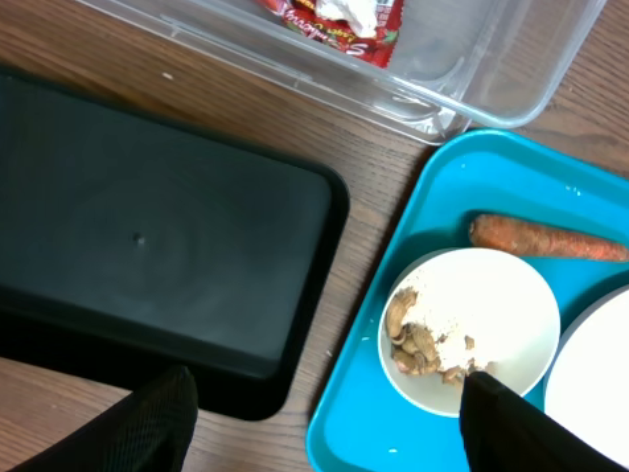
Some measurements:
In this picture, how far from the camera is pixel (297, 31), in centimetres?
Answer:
About 26.1 centimetres from the camera.
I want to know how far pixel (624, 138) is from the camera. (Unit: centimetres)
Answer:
Roughly 29.4 centimetres.
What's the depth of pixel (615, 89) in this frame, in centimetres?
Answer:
About 28.7 centimetres.
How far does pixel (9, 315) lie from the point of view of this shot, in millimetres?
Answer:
327 millimetres.
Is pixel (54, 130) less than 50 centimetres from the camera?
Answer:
Yes
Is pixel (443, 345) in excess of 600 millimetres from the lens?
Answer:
No
